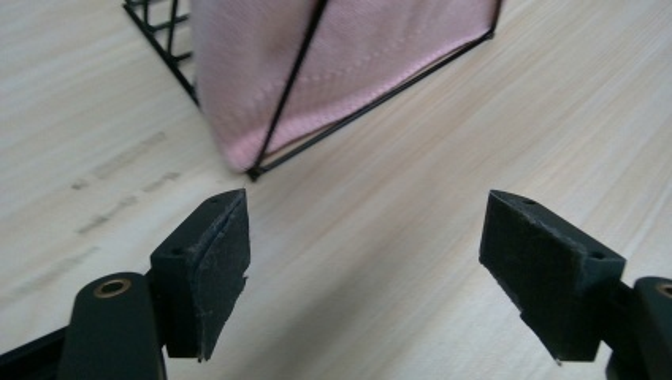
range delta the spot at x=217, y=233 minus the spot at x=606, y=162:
-117 mm
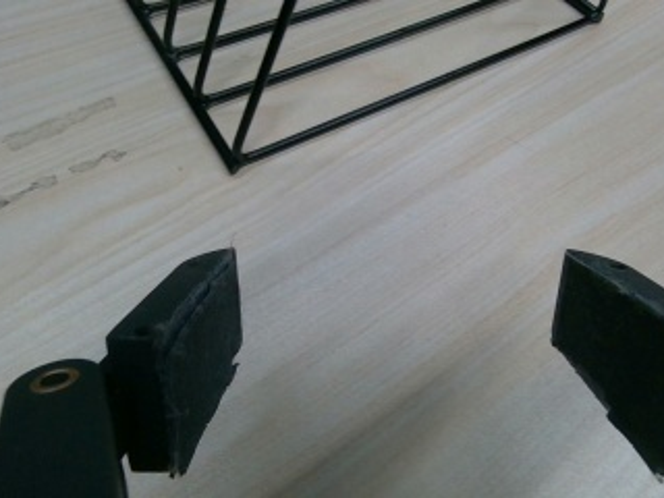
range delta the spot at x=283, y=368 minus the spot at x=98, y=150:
-37 mm
